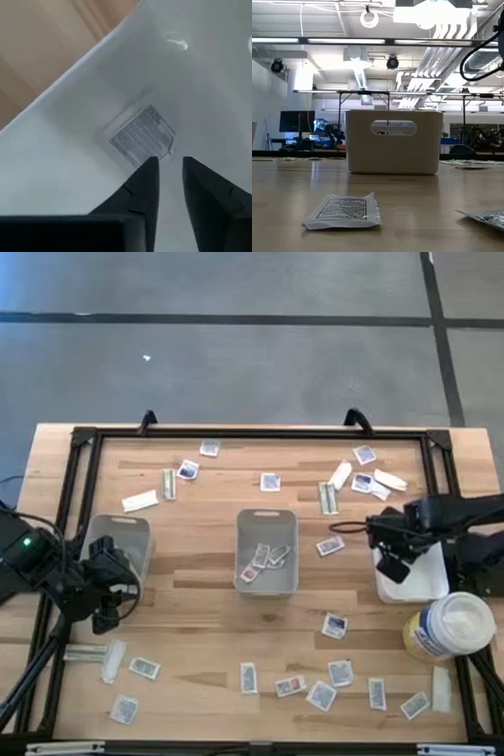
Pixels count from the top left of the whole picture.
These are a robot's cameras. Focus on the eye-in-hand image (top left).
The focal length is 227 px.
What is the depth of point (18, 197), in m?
0.15
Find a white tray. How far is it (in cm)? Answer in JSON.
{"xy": [217, 140], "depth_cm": 17.4}
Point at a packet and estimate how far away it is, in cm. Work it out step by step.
Location: (142, 134)
Endpoints: (122, 113), (159, 158)
Size in pixels = sqrt((159 - 122)^2 + (158 - 113)^2) = 58 px
Actual size ≈ 4.2 cm
Distance = focal length * actual size / size in pixels = 227 * 4.2 / 58 = 16.4 cm
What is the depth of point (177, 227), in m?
0.18
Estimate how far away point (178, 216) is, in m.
0.18
